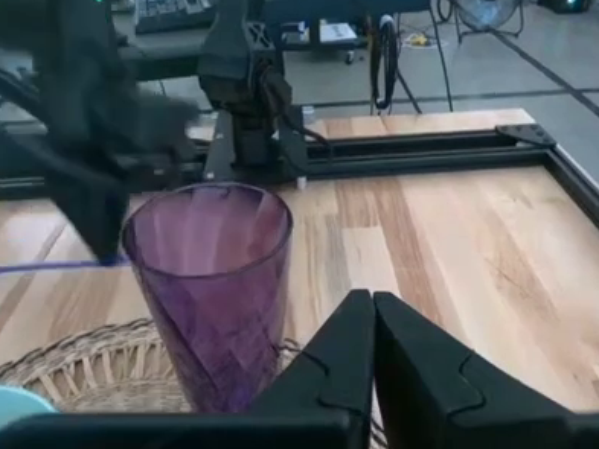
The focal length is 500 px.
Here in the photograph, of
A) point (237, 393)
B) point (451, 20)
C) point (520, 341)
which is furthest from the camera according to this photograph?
point (451, 20)

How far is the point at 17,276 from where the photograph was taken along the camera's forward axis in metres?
0.495

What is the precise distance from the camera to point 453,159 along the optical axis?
1.984 ft

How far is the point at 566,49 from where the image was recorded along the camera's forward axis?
356.1cm

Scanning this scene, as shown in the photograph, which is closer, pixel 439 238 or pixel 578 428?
pixel 578 428

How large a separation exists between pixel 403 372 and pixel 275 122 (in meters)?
0.527

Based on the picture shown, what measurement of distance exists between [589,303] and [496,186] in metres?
0.198

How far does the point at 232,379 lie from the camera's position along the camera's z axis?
0.290 m

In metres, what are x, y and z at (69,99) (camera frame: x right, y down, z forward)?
(-0.157, -0.085, 0.344)

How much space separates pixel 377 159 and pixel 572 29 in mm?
4309

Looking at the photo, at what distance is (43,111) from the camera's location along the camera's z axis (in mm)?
342

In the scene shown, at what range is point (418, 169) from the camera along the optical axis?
60.7 cm

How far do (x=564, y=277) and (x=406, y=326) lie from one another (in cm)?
41.9

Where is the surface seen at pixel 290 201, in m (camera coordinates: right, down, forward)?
(-0.010, -0.026, 0.574)

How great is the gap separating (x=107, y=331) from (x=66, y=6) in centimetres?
24.8

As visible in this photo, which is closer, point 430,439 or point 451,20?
point 430,439

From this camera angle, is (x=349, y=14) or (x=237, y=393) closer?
(x=237, y=393)

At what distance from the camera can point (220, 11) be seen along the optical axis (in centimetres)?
52.3

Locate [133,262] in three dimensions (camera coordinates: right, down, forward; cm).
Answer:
(-8.2, 1.9, 24.9)

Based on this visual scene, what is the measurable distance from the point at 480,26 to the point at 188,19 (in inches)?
131.90

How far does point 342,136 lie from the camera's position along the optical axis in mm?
673

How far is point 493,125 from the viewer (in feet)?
2.173

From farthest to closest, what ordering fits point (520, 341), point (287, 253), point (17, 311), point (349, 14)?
point (349, 14) > point (17, 311) > point (520, 341) > point (287, 253)
